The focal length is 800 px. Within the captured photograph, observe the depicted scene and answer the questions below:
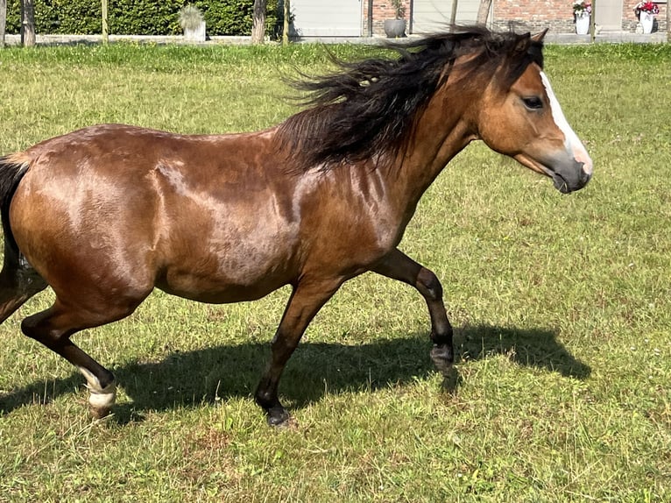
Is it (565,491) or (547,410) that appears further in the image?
(547,410)

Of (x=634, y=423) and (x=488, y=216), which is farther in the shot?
(x=488, y=216)

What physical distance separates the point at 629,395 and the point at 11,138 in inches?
353

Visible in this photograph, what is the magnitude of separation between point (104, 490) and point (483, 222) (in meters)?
5.47

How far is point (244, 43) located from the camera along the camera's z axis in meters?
30.1

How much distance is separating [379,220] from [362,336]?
6.03ft

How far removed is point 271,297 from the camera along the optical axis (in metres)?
6.61

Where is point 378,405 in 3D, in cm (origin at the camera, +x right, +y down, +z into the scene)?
(26, 93, 484)

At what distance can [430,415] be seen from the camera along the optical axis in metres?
4.75

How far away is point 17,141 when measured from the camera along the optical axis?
35.1ft

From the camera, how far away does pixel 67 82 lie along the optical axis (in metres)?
15.3

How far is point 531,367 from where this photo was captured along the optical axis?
534cm

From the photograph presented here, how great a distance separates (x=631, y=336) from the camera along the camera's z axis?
18.9ft

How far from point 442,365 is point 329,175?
1.49 meters

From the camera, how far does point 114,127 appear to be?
418 cm

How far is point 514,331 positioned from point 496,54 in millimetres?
2563

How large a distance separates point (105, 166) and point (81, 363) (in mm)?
1094

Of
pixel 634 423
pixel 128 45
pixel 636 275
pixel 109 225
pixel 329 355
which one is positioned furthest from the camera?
pixel 128 45

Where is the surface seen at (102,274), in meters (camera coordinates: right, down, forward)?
(-1.13, 0.11, 3.87)

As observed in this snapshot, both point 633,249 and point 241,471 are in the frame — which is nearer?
point 241,471

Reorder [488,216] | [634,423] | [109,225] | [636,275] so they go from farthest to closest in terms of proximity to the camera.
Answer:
[488,216]
[636,275]
[634,423]
[109,225]

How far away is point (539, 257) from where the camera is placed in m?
7.41

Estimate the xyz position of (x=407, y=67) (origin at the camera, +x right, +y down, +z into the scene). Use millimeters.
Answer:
(374, -949, 4121)
